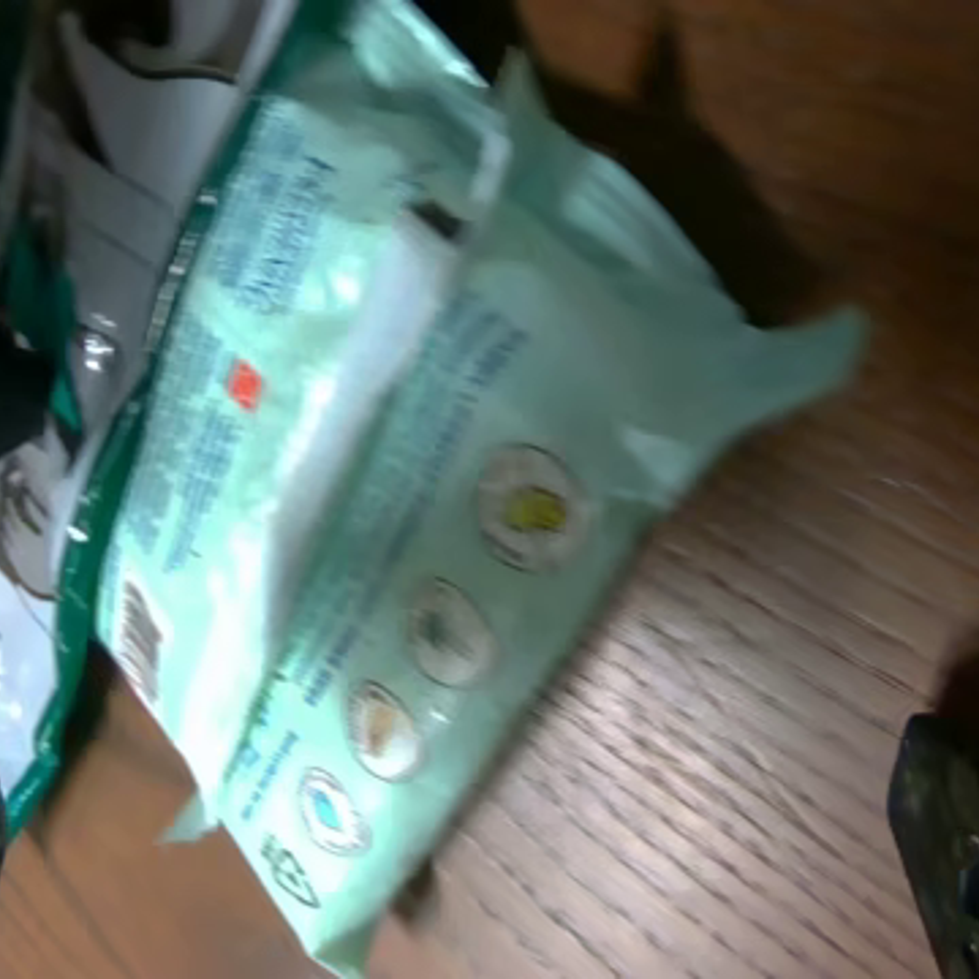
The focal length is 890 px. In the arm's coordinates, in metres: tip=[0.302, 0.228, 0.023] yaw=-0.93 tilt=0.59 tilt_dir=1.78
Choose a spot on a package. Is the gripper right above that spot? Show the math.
Package: pixel (354, 586)
Spot straight below the gripper: (482, 760)
Error right in the picture: about -0.015 m
Error up in the picture: about 0.020 m
Picture right, in the arm's axes = (cos(yaw), sin(yaw)) = (cos(-0.93), sin(-0.93)) = (0.598, -0.802)
Picture up, in the arm's axes = (-sin(yaw), cos(yaw)) = (0.802, 0.598)
Move = error right * picture right + error up * picture up = -0.015 * (0.598, -0.802) + 0.020 * (0.802, 0.598) = (0.007, 0.024) m
New position = tip + move = (0.302, 0.228) + (0.007, 0.024) = (0.309, 0.252) m
Distance to move = sqrt(0.007^2 + 0.024^2) = 0.025 m
Lined up (within 0.02 m)? 0.025 >= 0.02, so no
